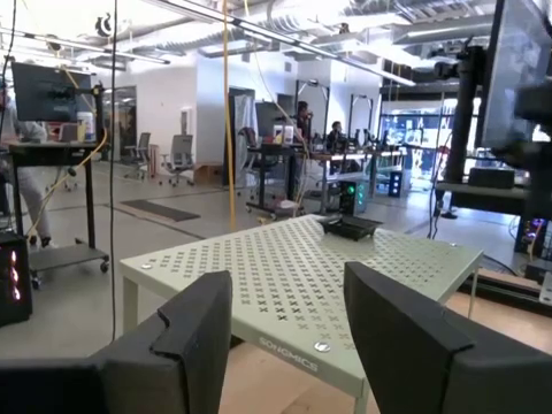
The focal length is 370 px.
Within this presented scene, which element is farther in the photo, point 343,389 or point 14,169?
point 14,169

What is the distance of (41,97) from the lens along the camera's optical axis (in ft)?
6.94

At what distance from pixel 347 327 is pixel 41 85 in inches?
97.79

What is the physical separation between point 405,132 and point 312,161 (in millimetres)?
1372

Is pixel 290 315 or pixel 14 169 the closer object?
pixel 290 315

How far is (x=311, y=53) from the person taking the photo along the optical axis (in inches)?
187.46

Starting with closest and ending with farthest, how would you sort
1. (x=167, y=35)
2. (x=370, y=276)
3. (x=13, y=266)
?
(x=370, y=276)
(x=13, y=266)
(x=167, y=35)

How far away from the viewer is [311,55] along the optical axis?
500.9 centimetres

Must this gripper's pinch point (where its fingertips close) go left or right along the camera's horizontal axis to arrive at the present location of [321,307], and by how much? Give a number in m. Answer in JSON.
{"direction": "right", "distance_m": 0.028}

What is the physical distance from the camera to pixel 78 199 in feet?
12.64

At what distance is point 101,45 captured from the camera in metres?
4.50

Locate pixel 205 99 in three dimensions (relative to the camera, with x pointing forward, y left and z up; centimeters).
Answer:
(539.3, 103.6, 156.9)

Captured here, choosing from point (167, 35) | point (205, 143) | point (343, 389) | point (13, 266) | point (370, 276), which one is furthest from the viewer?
point (205, 143)

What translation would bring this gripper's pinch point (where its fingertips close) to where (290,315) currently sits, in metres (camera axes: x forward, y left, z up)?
(0.130, -0.007, -0.050)

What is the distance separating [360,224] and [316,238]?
54 mm

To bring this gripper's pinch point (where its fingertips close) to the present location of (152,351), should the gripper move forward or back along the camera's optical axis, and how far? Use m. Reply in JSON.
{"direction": "back", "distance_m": 0.051}

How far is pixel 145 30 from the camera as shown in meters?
4.83

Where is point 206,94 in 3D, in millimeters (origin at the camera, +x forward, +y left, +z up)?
(5395, 1019, 1636)

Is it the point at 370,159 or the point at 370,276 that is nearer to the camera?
the point at 370,276

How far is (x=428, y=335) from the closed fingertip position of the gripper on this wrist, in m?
0.05

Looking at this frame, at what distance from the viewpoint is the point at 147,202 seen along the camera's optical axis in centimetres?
450.1

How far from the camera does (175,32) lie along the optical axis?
4.88m

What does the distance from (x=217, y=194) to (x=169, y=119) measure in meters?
1.42

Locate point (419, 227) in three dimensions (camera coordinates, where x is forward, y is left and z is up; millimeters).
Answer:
(3937, -1468, -208)

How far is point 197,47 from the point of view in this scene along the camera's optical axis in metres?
5.11

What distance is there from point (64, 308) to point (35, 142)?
999mm

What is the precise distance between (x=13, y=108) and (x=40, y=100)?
17.3cm
